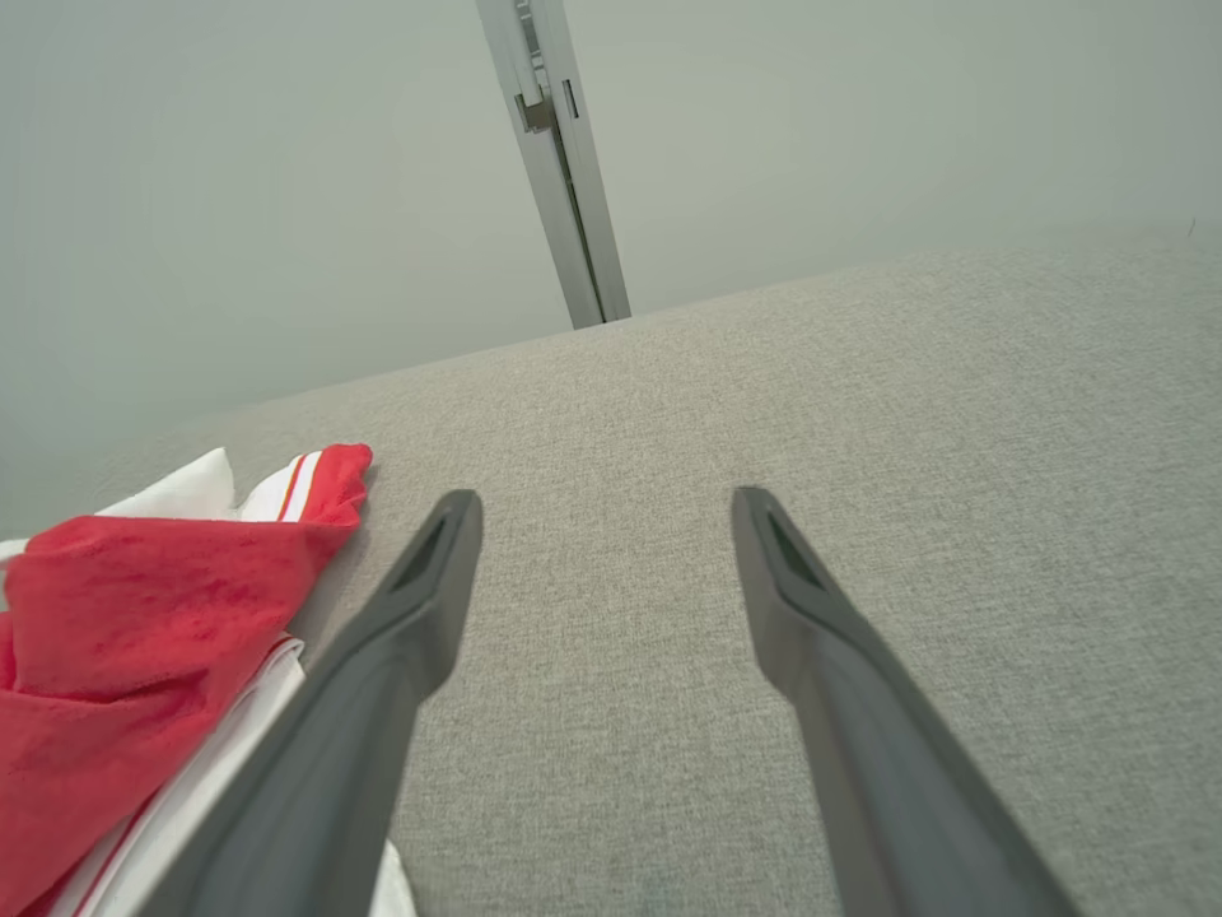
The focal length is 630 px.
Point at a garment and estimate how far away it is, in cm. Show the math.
Position in the image: (26, 717)
Edge pixels: (4, 560), (141, 805)
Span in the image = √((141 − 4)² + (805 − 560)²) = 281 px
Actual span ≈ 8.7 cm
Depth = focal length × actual span / span in the image = 630 × 8.7 / 281 = 19.5 cm
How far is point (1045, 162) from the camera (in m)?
0.634
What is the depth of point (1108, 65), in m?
0.579
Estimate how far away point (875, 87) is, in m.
0.608
